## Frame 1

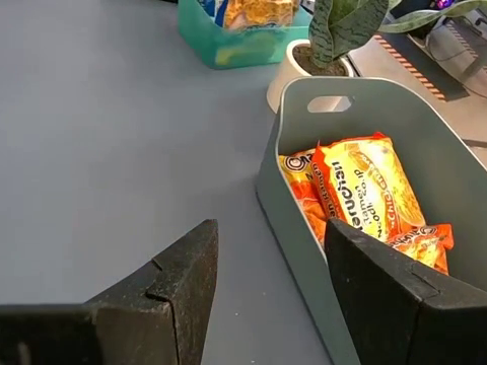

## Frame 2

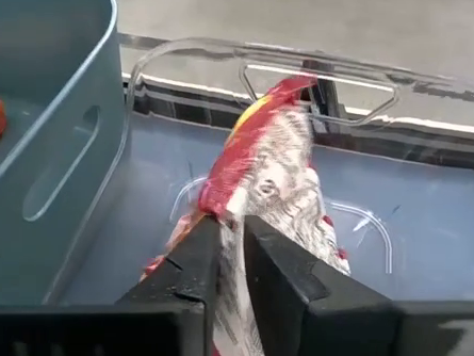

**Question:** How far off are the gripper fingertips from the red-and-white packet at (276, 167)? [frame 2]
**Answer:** Approximately 0.031 meters.

